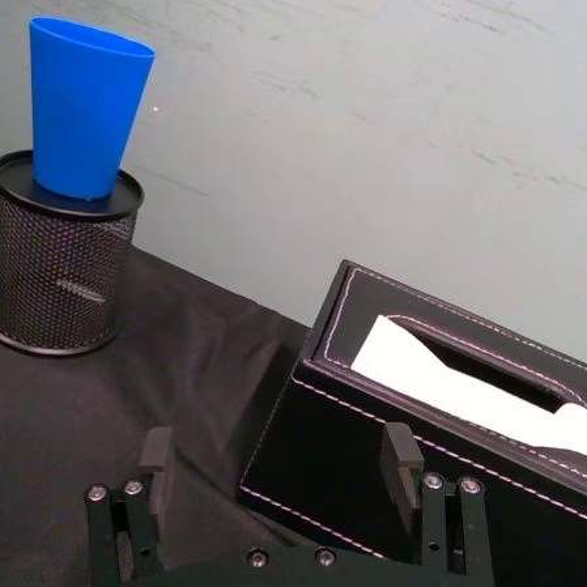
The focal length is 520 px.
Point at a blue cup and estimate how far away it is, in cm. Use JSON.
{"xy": [90, 71], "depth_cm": 24.0}
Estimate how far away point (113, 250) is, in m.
0.29
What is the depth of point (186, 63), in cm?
67.1
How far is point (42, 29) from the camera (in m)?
0.24
